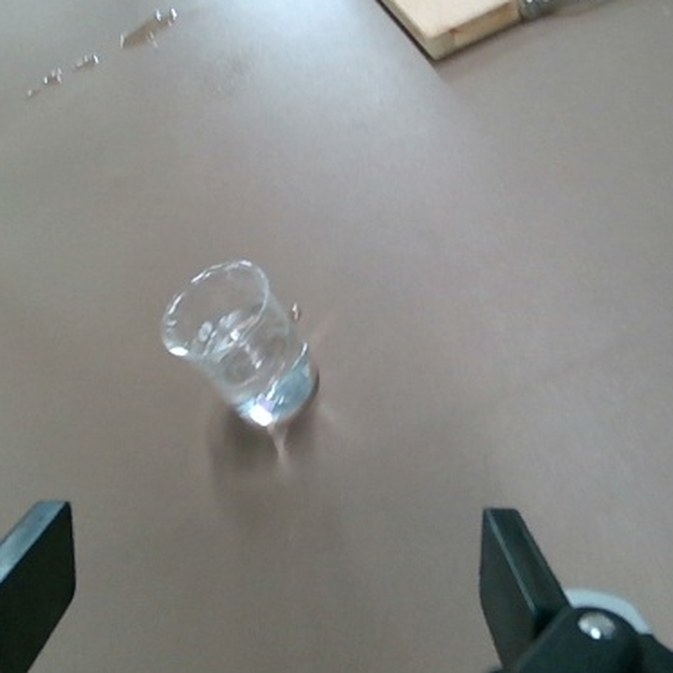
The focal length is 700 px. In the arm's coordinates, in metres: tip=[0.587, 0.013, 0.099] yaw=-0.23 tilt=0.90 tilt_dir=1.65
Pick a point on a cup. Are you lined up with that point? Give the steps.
Cup: at (242, 372)
Spot straight below the gripper: (408, 629)
Error right in the image ≈ -0.051 m
Error up in the image ≈ 0.093 m
Image right, in the arm's axes = (cos(yaw), sin(yaw)) = (cos(-0.23), sin(-0.23)) = (0.974, -0.228)
Image up, in the arm's axes = (-sin(yaw), cos(yaw)) = (0.228, 0.974)
Move = error right × image right + error up × image up = -0.051 × (0.974, -0.228) + 0.093 × (0.228, 0.974) = (-0.028, 0.102) m
New position = tip + move = (0.587, 0.013) + (-0.028, 0.102) = (0.559, 0.115) m
Length of the move = √((-0.028)² + 0.102²) = 0.106 m
Lined up (within 0.02 m)? 0.106 ≥ 0.02, so no
